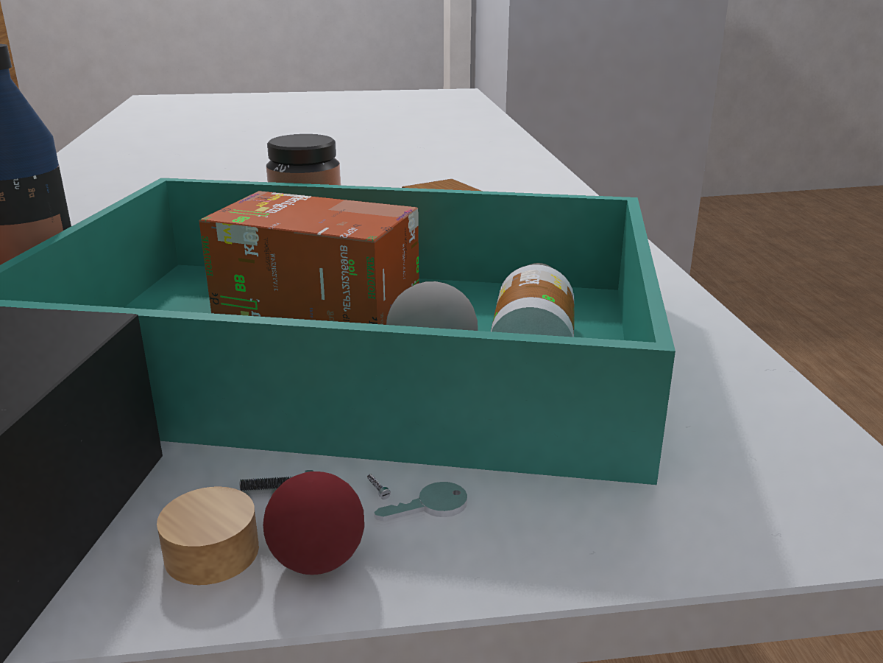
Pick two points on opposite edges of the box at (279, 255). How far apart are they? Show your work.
True size ~ 15.1 cm
Opposite edges: (203, 250), (418, 264)
Size in the image = sqrt((418 - 203)**2 + (264 - 250)**2) = 215 px
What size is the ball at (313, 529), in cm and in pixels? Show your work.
True size ~ 4.1 cm
Opposite edges: (313, 471), (313, 574)
Size in the image = 574 - 471 = 103 px
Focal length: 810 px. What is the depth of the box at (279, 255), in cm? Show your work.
Distance = focal length * true size / size in the image = 810 * 15.1 / 215 = 56.9 cm
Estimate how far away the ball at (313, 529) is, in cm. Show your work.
Distance = focal length * true size / size in the image = 810 * 4.1 / 103 = 32.2 cm
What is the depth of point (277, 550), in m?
0.33
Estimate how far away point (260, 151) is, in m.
1.08
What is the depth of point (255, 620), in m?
0.32
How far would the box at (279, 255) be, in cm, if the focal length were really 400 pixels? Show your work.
Distance = focal length * true size / size in the image = 400 * 15.1 / 215 = 28.1 cm
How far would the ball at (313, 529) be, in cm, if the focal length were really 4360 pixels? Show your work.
Distance = focal length * true size / size in the image = 4360 * 4.1 / 103 = 173.6 cm
